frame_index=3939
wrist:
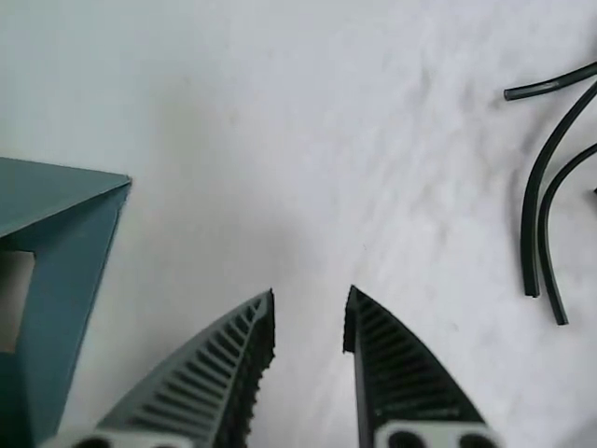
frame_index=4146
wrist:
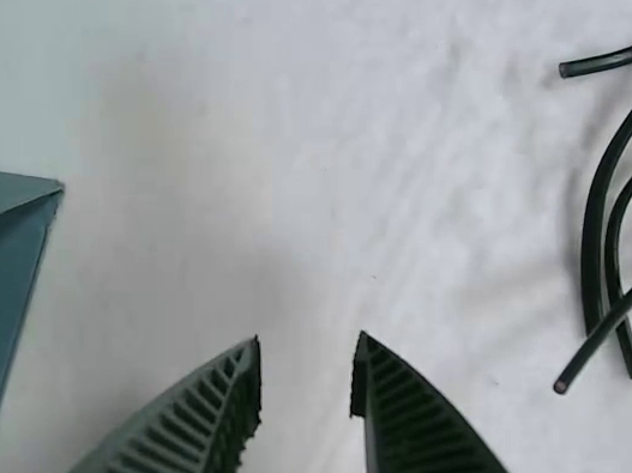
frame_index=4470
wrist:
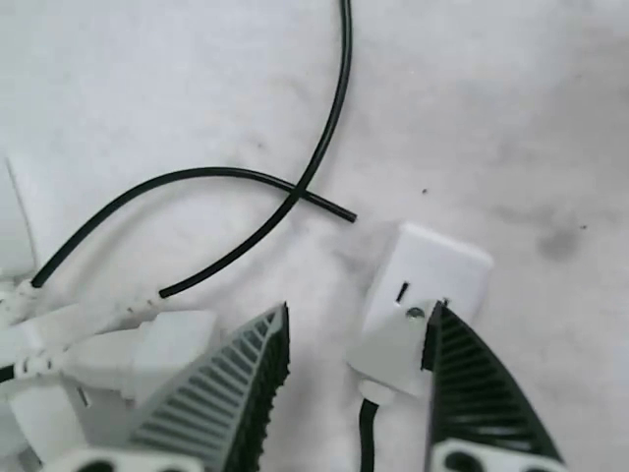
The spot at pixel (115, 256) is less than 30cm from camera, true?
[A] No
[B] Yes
B
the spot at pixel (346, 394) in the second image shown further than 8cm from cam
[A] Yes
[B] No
A
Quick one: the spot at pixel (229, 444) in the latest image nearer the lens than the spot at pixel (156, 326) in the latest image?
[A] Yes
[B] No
A
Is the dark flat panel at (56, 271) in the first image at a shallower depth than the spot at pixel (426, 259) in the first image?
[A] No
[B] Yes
A
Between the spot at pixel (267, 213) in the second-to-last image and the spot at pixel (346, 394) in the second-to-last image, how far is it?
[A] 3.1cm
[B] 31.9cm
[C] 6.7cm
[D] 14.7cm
C
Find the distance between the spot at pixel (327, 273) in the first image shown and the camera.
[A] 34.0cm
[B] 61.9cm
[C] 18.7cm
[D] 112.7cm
C
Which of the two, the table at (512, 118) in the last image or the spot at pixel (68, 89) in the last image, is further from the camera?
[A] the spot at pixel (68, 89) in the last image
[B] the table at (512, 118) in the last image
A
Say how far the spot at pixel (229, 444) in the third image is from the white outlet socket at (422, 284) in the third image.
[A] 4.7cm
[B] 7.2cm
B
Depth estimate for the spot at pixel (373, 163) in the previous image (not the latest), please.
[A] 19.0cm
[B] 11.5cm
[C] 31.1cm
A
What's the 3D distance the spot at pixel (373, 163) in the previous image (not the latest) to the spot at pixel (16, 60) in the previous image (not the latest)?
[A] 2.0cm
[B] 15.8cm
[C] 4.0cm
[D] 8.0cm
B
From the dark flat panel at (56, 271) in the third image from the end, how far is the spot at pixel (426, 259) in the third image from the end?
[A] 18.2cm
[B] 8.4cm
A
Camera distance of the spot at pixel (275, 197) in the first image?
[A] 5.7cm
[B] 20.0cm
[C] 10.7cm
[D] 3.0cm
B
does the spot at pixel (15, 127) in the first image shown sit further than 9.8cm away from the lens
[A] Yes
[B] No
A
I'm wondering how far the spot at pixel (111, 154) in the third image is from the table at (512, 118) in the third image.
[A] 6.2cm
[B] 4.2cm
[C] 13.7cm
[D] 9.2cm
C
